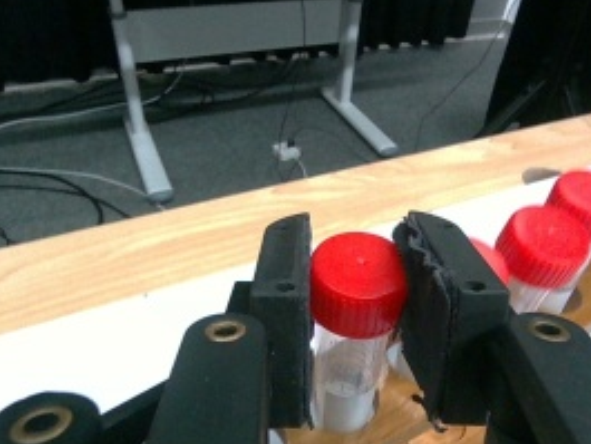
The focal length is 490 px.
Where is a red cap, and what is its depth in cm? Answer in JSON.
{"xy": [360, 282], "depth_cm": 9.0}
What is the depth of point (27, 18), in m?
1.646
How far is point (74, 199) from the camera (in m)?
1.333
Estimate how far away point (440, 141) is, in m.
1.694
